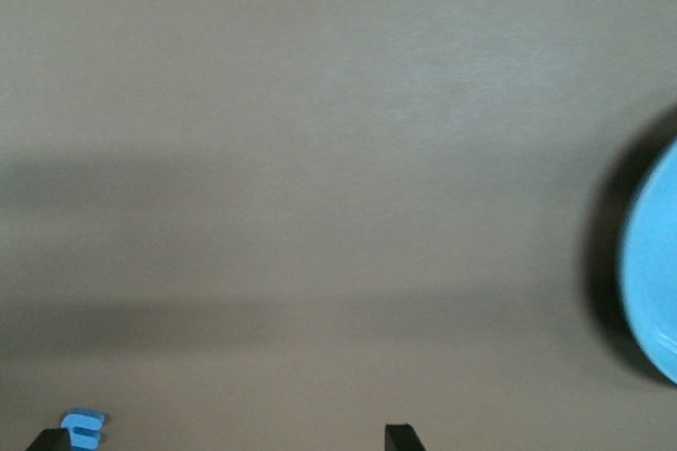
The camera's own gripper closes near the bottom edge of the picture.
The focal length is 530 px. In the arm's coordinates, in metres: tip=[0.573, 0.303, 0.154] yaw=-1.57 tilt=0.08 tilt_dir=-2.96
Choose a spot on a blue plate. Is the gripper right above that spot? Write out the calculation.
Blue plate: at (659, 266)
Where the gripper would land: (240, 288)
Offset right in the picture ≈ 0.256 m
Offset up in the picture ≈ 0.011 m
Picture right, in the arm's axes = (cos(yaw), sin(yaw)) = (cos(-1.57), sin(-1.57)) = (0.001, -1.000)
Picture up, in the arm's axes = (-sin(yaw), cos(yaw)) = (1.000, 0.001)
Move = offset right × picture right + offset up × picture up = 0.256 × (0.001, -1.000) + 0.011 × (1.000, 0.001) = (0.011, -0.256) m
New position = tip + move = (0.573, 0.303) + (0.011, -0.256) = (0.584, 0.047) m
Length of the move = √(0.011² + (-0.256)²) = 0.256 m
Lined up (within 0.02 m)? 0.256 ≥ 0.02, so no
